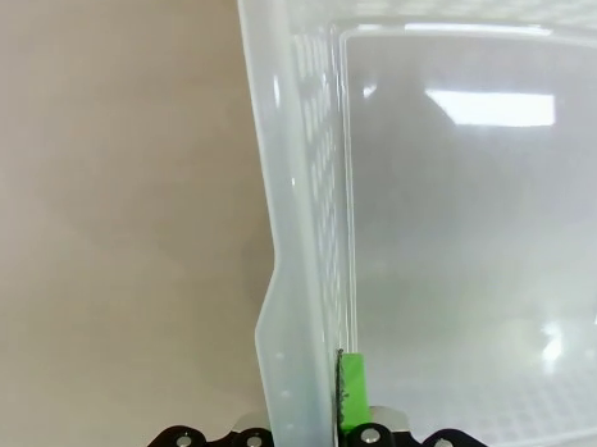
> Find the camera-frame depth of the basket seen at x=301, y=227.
Roughly 9.6 centimeters
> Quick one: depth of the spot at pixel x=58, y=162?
Roughly 15.7 centimeters
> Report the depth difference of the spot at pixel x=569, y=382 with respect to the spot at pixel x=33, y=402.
Roughly -3.3 centimeters
